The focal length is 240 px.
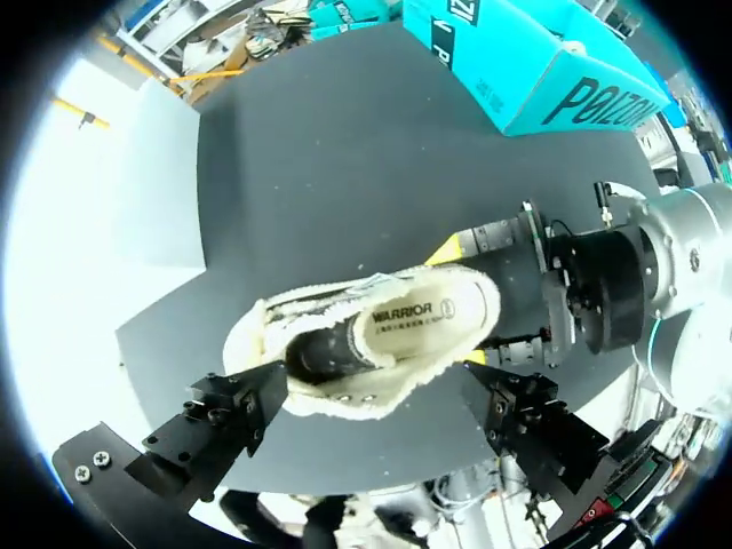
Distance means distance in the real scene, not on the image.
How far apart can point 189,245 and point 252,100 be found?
0.761 ft

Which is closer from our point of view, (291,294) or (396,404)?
(396,404)

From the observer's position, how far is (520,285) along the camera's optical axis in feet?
0.715

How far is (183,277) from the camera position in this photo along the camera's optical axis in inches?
9.12

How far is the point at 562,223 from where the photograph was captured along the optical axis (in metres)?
0.213

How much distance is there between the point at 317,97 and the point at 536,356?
0.373 metres

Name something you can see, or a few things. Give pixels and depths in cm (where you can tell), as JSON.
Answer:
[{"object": "pale printed insole", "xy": [412, 320], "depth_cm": 20.2}, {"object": "shoe", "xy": [366, 342]}]

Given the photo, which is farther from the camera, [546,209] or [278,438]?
[278,438]

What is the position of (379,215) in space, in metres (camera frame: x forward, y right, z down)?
(0.232, 0.005, -0.065)

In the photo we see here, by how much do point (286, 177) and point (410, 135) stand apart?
5.73 inches

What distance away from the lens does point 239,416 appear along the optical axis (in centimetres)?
6.1

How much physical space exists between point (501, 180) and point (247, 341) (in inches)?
11.31

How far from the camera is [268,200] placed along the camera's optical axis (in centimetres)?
24.3

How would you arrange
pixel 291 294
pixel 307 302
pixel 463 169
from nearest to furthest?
1. pixel 307 302
2. pixel 291 294
3. pixel 463 169

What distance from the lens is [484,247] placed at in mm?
171

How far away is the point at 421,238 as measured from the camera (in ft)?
0.748

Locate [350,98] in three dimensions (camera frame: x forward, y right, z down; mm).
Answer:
(236, -29, -228)

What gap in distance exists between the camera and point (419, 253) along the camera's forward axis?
22.8 centimetres
